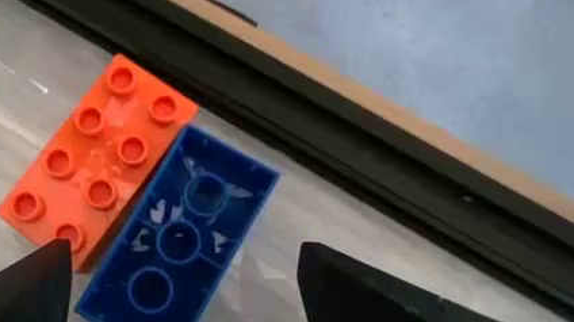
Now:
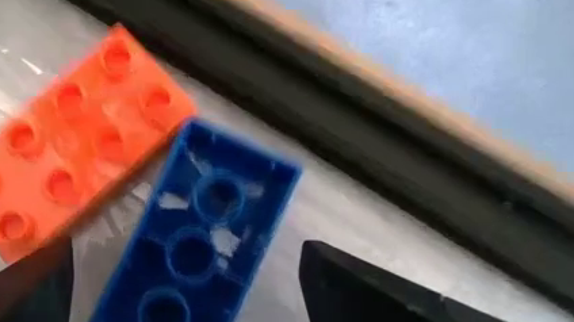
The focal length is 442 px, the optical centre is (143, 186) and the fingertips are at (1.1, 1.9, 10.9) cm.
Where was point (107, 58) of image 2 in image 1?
[113, 80]
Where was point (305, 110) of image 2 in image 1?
[292, 125]
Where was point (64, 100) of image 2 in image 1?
[85, 121]
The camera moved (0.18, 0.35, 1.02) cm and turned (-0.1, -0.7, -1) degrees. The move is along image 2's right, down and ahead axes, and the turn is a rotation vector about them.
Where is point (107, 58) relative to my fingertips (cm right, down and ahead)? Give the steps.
Match in image 1: (113, 80)
Lens distortion: small
Without the rotation = (113, 80) rotated by (0.1, 0.7, 1) degrees = (120, 79)
Disparity in y = 79 - 58 = 21 px
Pixels from centre = 79 - 186 = -107 px
Depth = (focal length * move down - pixels from centre * move ahead) / disparity = (442 * 0.35 - (-107) * 1.02) / 21 = (154.7 - (-109.14)) / 21 = 263.84 / 21 = 12.6 cm
Right of the camera = (x - centre x) * depth / focal length = (107 - 143) * 12.6 / 442 = -1.0 cm
Down from the camera = (y - centre y) * depth / focal length = (58 - 186) * 12.6 / 442 = -3.6 cm
Offset = (right, down, depth) - fingertips = (-1.0, -3.6, 12.6) - (1.1, 1.9, 10.9) = (-2.1, -5.5, 1.7) cm
Is that point where the fingertips would close? no
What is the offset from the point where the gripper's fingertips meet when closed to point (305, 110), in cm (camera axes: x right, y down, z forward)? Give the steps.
Match in image 1: (292, 125)
Lens distortion: small
Without the rotation = (292, 125) rotated by (0.1, 0.7, 1) degrees = (299, 127)
Disparity in y = 127 - 110 = 17 px
Pixels from centre = 127 - 186 = -59 px
Depth = (focal length * move down - pixels from centre * move ahead) / disparity = (442 * 0.35 - (-59) * 1.02) / 17 = (154.7 - (-60.18)) / 17 = 214.88 / 17 = 12.6 cm
Right of the camera = (x - centre x) * depth / focal length = (305 - 143) * 12.6 / 442 = 4.6 cm
Down from the camera = (y - centre y) * depth / focal length = (110 - 186) * 12.6 / 442 = -2.2 cm
Offset = (right, down, depth) - fingertips = (4.6, -2.2, 12.6) - (1.1, 1.9, 10.9) = (3.5, -4.1, 1.7) cm
Is that point where the fingertips would close? no
